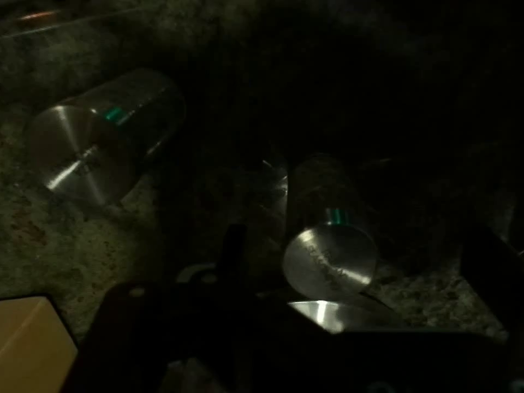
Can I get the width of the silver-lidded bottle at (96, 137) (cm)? 4.7cm
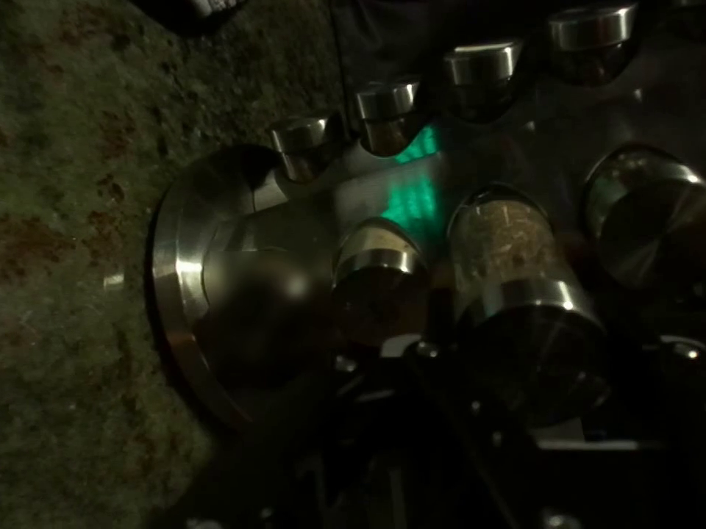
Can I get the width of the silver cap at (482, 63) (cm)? 2.1cm
